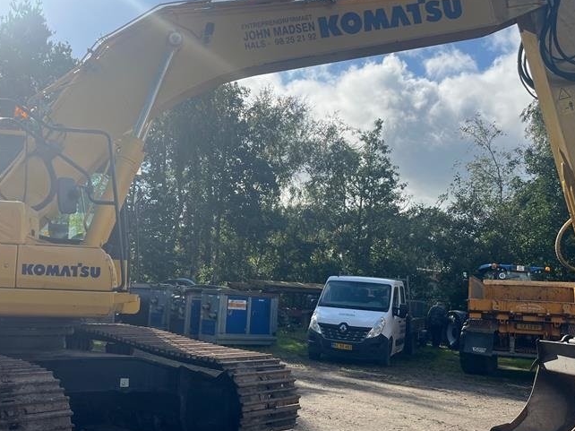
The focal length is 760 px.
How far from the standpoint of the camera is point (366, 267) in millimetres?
33615

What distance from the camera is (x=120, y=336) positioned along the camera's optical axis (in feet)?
24.6

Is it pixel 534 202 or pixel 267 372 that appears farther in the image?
pixel 534 202

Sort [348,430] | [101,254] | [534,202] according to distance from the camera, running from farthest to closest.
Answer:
[534,202]
[348,430]
[101,254]

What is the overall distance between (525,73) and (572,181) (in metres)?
1.36

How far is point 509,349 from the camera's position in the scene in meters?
16.6

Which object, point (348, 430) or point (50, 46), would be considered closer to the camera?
point (348, 430)

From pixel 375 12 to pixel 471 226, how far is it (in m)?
23.5

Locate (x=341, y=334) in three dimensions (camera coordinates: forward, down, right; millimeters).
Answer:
(17579, 2746, 1245)

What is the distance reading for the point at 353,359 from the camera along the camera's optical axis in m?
17.9

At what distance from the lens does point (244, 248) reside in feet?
121

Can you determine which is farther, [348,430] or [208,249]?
[208,249]

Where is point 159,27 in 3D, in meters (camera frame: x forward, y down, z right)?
(7.63, -1.87, -1.27)

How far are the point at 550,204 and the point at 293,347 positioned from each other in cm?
1199

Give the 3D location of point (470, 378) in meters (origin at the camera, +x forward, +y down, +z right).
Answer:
(16.97, 3.61, 4.04)

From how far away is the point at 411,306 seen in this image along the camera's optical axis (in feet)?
70.3

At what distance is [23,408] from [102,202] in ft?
6.62

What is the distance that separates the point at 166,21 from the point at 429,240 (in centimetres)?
2432

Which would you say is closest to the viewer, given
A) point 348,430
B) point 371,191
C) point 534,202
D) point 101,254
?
point 101,254

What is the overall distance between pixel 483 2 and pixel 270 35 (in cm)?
242

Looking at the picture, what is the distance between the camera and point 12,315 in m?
5.94

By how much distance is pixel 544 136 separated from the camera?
98.1 ft

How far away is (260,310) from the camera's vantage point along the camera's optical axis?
783 inches
